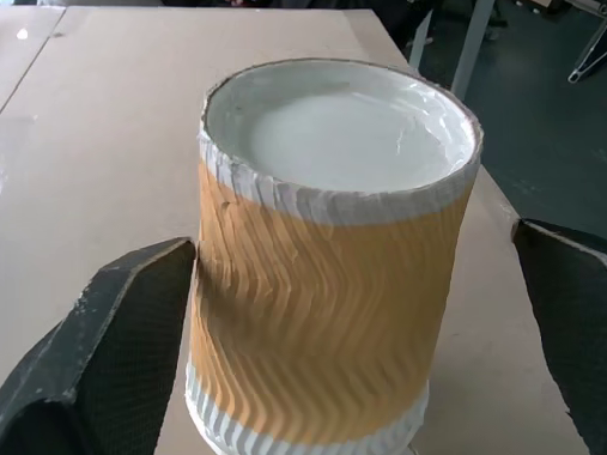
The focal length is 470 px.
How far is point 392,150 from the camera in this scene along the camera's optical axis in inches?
3.61

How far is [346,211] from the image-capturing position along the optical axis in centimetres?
7.6

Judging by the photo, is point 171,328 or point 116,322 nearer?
point 116,322

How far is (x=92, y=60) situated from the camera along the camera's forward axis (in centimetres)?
46.8

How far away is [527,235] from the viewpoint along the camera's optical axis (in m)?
0.100

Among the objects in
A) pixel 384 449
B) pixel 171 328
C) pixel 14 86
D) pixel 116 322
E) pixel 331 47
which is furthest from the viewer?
pixel 331 47

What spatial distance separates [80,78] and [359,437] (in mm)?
442

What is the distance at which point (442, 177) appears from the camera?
8.4 centimetres

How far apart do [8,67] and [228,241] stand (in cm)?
47.3

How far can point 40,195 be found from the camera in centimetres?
31.7

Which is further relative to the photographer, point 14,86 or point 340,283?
point 14,86

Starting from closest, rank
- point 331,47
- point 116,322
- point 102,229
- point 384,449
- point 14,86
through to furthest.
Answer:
1. point 116,322
2. point 384,449
3. point 102,229
4. point 14,86
5. point 331,47

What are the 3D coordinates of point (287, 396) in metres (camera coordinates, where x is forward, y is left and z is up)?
(0.096, 0.003, -0.034)

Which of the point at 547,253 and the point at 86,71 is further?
the point at 86,71

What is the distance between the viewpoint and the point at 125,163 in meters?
0.347

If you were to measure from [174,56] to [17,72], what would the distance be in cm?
14.4

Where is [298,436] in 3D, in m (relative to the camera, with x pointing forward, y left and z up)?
(0.101, 0.001, -0.044)

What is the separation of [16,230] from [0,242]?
0.012m

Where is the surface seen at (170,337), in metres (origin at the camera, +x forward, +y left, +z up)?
(0.087, 0.024, -0.020)

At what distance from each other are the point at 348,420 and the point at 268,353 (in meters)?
0.024

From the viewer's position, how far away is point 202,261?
94 millimetres

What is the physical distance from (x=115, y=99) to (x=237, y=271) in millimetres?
381

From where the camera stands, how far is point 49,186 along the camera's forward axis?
1.066ft
